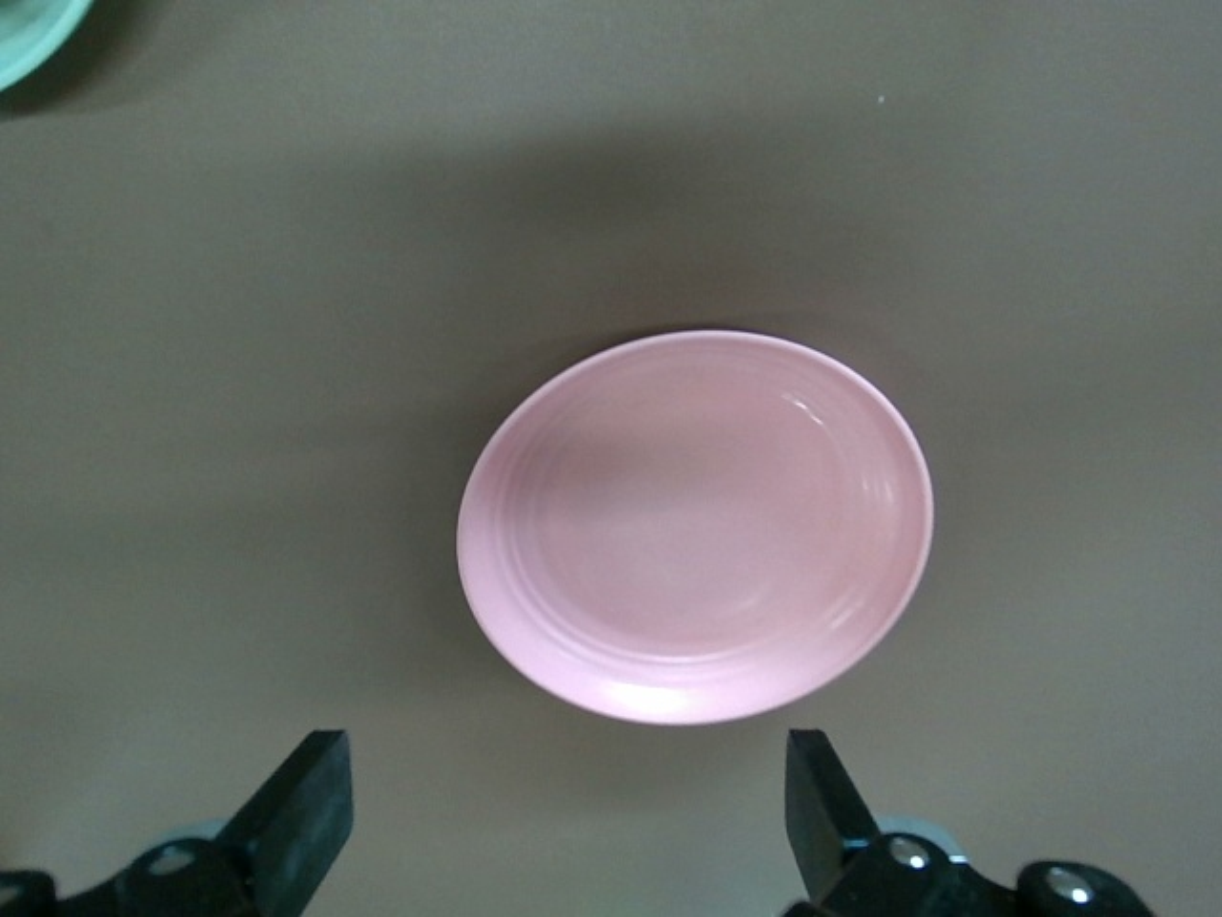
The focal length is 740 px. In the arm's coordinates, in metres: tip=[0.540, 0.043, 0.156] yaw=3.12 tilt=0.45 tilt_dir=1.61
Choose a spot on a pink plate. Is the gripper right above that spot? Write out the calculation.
Pink plate: pixel (697, 520)
Spot straight below the gripper: (578, 421)
Offset right in the picture ≈ 0.050 m
Offset up in the picture ≈ -0.052 m
Picture right, in the arm's axes = (cos(yaw), sin(yaw)) = (cos(3.12), sin(3.12)) = (-1.000, 0.022)
Picture up, in the arm's axes = (-sin(yaw), cos(yaw)) = (-0.022, -1.000)
Move = offset right * picture right + offset up * picture up = 0.050 * (-1.000, 0.022) + (-0.052) * (-0.022, -1.000) = (-0.049, 0.053) m
Goal = tip + move = (0.540, 0.043) + (-0.049, 0.053) = (0.491, 0.096) m
Length of the move = sqrt((-0.049)^2 + 0.053^2) = 0.072 m
Lined up (within 0.02 m)? 0.072 >= 0.02, so no
